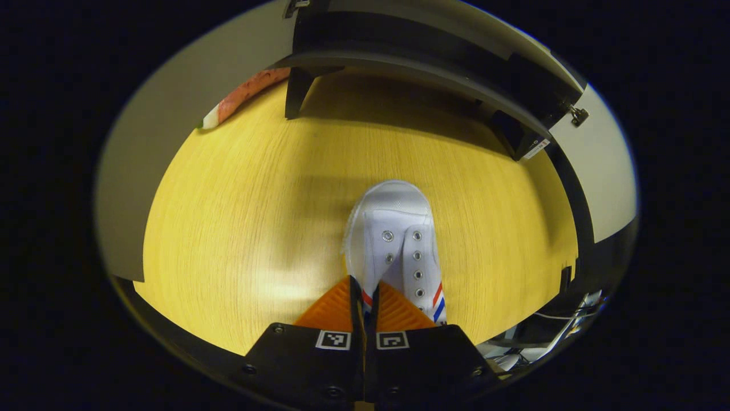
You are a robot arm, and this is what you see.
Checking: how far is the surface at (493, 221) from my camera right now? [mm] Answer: 186mm
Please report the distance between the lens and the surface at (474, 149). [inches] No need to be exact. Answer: 9in
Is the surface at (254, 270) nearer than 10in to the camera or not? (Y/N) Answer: Y
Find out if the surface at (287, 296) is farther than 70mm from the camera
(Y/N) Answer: Y
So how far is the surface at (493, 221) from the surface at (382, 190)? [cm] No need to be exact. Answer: 15cm
